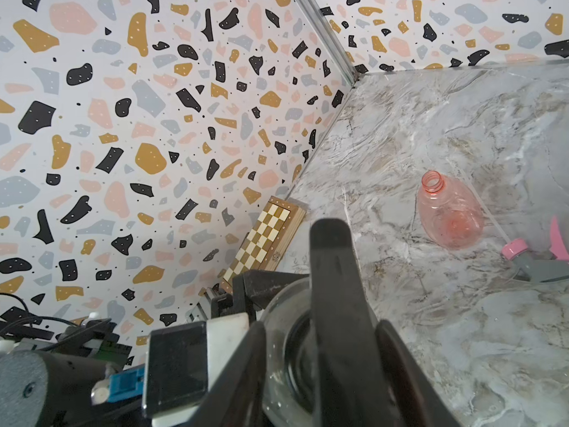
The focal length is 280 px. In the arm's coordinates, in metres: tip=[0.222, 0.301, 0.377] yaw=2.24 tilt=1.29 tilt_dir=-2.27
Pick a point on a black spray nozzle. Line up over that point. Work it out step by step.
Black spray nozzle: at (333, 274)
Going straight down, the gripper lands at: (507, 424)
Error right in the image ≈ 0.015 m (as if seen from straight overhead; perspective puts the point's pixel left of the landing spot)
Error up in the image ≈ 0.010 m
Image right, in the arm's axes = (cos(yaw), sin(yaw)) = (cos(2.24), sin(2.24)) = (-0.620, 0.784)
Image up, in the arm's axes = (-sin(yaw), cos(yaw)) = (-0.784, -0.620)
Move = error right · image right + error up · image up = 0.015 · (-0.620, 0.784) + 0.010 · (-0.784, -0.620) = (-0.017, 0.006) m
Target = tip + move = (0.222, 0.301) + (-0.017, 0.006) = (0.205, 0.307) m
Distance to move = √((-0.017)² + 0.006²) = 0.018 m
Lined up before moving (within 0.02 m)? 0.018 < 0.02, so yes
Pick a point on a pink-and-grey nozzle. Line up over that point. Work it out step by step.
Pink-and-grey nozzle: at (548, 264)
Going straight down, the gripper lands at: (507, 424)
Error right in the image ≈ 0.108 m
Error up in the image ≈ 0.138 m
Image right, in the arm's axes = (cos(yaw), sin(yaw)) = (cos(2.24), sin(2.24)) = (-0.620, 0.784)
Image up, in the arm's axes = (-sin(yaw), cos(yaw)) = (-0.784, -0.620)
Move = error right · image right + error up · image up = 0.108 · (-0.620, 0.784) + 0.138 · (-0.784, -0.620) = (-0.175, -0.001) m
Target = tip + move = (0.222, 0.301) + (-0.175, -0.001) = (0.047, 0.300) m
Distance to move = √((-0.175)² + (-0.001)²) = 0.175 m
Lined up before moving (within 0.02 m)? 0.175 ≥ 0.02, so no
